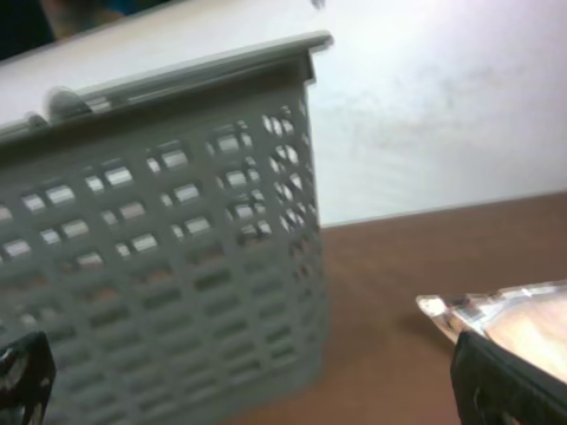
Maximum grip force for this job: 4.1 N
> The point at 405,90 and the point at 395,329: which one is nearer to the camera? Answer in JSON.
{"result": "point at 395,329"}
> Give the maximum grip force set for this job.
4.1 N
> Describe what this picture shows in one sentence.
A grey plastic basket with rectangular holes stands on a brown surface against a white wall, with a shiny clear plastic-like item to its right and dark gripper tips at the bottom corners.
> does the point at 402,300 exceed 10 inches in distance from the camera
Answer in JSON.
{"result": true}
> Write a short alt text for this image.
Grey perforated basket on a brown surface
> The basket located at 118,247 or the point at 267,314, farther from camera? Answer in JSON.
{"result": "point at 267,314"}
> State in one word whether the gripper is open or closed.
Open
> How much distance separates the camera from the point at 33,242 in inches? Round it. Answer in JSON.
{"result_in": 8}
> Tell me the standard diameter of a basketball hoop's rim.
18 inches (about 46 cm)
